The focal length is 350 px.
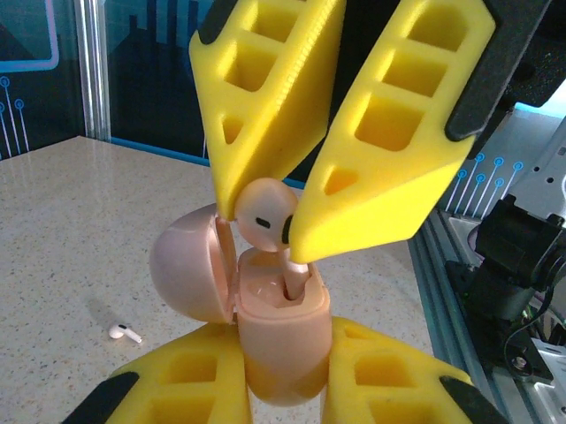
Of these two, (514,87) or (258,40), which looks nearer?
(258,40)

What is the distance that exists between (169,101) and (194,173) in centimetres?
19.1

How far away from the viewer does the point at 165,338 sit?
1.065ft

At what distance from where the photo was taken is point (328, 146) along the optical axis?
6.5cm

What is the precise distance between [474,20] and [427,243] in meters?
0.573

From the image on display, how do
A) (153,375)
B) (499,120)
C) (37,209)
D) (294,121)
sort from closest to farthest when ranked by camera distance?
(153,375) < (294,121) < (499,120) < (37,209)

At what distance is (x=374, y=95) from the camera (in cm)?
6.6

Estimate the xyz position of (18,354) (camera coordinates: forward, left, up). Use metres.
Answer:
(0.285, 0.222, -0.120)

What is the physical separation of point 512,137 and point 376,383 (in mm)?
715

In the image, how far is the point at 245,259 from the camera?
0.271 feet

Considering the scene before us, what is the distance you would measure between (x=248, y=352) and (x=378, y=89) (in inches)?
2.25

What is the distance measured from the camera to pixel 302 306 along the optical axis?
67mm

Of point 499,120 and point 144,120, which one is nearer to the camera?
point 499,120

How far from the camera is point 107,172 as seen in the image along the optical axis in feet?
2.018

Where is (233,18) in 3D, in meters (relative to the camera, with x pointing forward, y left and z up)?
(0.077, 0.011, 0.043)

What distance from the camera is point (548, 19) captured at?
9.4cm

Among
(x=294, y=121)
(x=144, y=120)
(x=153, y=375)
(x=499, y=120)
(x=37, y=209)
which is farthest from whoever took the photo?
(x=144, y=120)

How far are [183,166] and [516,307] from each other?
1.962ft

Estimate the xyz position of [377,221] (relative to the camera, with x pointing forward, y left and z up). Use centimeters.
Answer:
(7.0, -1.9, -0.2)

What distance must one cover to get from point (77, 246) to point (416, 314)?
0.424 metres

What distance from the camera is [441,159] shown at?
6.1 centimetres

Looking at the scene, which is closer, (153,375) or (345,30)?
(153,375)

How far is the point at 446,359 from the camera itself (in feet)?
1.250
